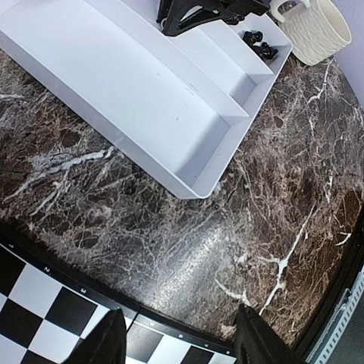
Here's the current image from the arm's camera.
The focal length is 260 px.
**Question:** Looking at the gripper, is the board @ [8, 304] off to its left or its right?
**Answer:** left

**Question:** For alignment with the board @ [8, 304], how much vertical motion in the tool frame does the gripper need?
**Answer:** down 5.6 cm

**Question:** The board @ [8, 304]: still ahead of the fingertips after they advance 7 cm in the direction they face?
**Answer:** nope

